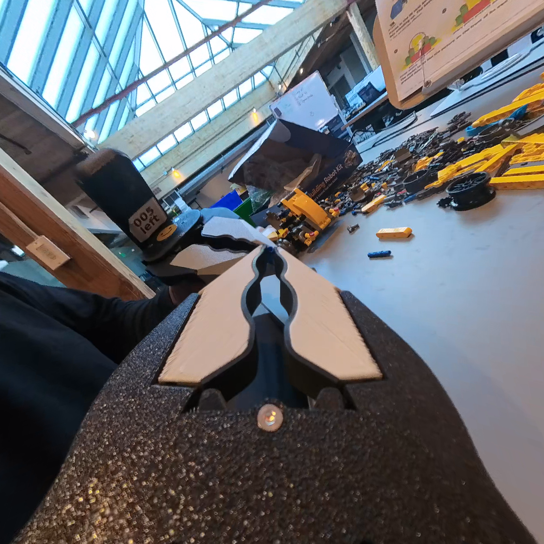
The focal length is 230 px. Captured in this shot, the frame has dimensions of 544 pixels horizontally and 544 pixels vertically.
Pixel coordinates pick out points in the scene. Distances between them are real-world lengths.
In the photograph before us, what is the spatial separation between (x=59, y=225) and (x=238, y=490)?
1.221 meters

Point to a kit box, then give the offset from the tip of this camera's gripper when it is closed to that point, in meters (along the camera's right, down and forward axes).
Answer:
(294, 159), offset (0.064, -0.306, 0.494)

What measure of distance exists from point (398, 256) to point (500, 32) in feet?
1.591

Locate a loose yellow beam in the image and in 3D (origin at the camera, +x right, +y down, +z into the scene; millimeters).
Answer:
(393, 232), at (127, -41, 237)

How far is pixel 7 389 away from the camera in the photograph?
196 millimetres

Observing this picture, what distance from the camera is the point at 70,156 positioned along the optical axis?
13.736 ft

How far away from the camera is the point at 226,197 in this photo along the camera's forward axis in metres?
1.134

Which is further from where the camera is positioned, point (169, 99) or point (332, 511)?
point (169, 99)

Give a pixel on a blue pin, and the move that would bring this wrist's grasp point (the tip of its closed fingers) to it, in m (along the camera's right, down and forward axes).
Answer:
(269, 250), offset (-0.001, 0.001, -0.014)

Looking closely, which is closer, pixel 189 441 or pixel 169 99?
pixel 189 441

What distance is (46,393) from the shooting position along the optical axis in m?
0.215

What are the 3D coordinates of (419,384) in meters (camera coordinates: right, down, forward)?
(0.041, 0.031, 0.063)

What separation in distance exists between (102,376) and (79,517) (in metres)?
0.295

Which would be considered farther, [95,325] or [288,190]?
[288,190]

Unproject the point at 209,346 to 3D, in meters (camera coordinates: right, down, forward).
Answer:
(-0.020, 0.024, 0.073)

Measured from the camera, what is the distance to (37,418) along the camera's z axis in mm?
195

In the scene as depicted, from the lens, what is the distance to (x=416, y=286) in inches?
6.80

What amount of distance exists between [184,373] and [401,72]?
707mm

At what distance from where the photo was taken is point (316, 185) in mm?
539

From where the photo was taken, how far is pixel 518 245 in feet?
0.482
